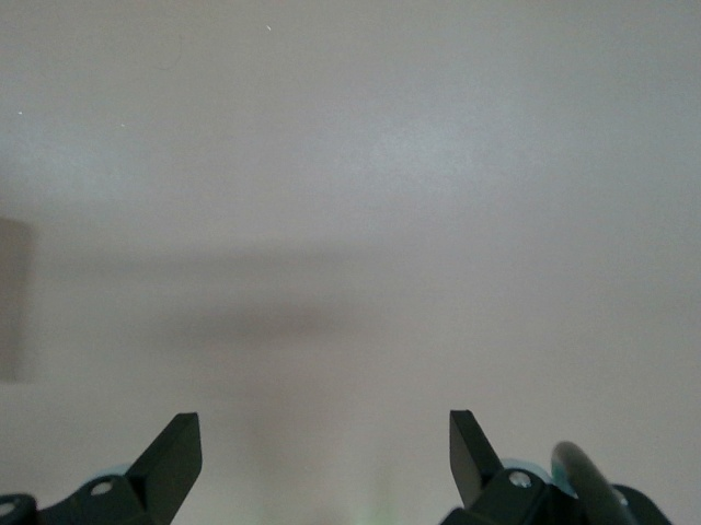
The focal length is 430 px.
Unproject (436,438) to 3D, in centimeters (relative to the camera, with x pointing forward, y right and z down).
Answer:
(65.6, 12.9, 27.0)

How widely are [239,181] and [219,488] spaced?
0.486 metres

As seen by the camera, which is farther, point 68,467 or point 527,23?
point 68,467

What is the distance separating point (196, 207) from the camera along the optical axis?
1.990 feet

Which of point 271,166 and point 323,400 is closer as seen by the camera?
point 271,166

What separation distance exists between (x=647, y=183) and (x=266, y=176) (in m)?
0.537

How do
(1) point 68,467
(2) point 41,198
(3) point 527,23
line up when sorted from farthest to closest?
(1) point 68,467, (2) point 41,198, (3) point 527,23

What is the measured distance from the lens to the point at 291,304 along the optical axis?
2.054 feet

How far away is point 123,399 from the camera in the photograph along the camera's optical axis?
0.654m

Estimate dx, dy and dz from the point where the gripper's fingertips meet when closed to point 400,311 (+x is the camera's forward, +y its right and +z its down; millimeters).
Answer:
(461, 80, 9)

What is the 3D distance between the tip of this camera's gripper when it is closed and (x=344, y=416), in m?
0.519

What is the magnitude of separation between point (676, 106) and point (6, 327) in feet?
3.351

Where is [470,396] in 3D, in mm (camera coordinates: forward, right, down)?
(644, 178, 202)

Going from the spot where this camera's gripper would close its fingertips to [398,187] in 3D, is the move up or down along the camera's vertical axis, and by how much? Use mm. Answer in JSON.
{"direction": "up", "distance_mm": 168}

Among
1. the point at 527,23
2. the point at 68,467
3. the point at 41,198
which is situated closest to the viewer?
the point at 527,23

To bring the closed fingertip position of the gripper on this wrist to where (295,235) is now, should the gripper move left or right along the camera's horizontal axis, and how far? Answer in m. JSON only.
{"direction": "left", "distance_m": 0.073}

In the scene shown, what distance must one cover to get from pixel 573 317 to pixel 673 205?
8.25 inches

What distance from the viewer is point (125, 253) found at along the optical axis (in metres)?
0.619

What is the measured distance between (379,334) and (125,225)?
40.4 cm

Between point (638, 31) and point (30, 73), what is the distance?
0.828 metres

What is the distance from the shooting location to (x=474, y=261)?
2.010 feet

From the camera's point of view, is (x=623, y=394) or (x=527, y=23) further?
(x=623, y=394)

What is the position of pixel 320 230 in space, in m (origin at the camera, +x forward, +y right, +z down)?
(0.609, -0.047, -0.049)

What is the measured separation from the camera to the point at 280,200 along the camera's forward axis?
60.3 cm

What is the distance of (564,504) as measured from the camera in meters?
0.102

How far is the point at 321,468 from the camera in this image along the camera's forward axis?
666 mm

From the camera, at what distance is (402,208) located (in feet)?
1.977
